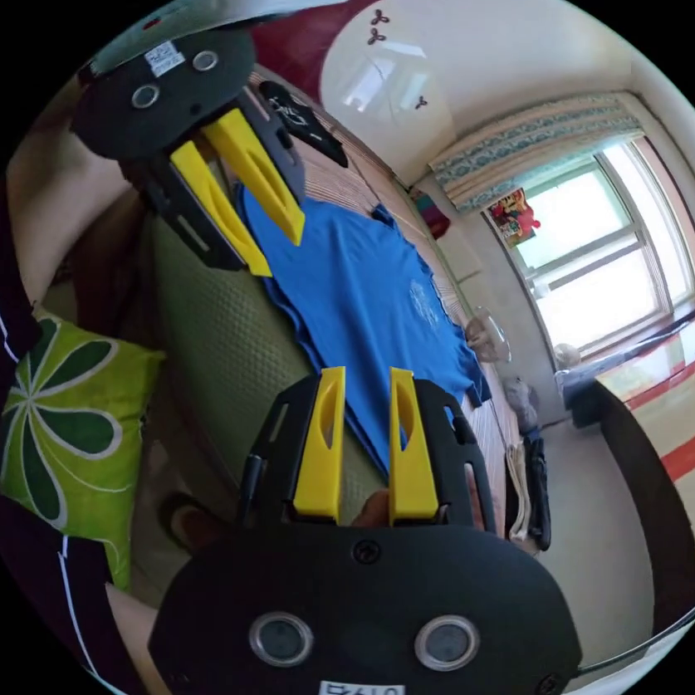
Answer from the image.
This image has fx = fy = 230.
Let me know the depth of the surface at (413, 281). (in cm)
89.2
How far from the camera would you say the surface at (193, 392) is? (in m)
0.367
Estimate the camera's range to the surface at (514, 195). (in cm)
212.6
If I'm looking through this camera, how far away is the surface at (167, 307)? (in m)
0.366
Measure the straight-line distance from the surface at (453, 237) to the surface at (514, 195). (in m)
1.031
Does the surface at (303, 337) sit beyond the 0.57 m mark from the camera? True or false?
false
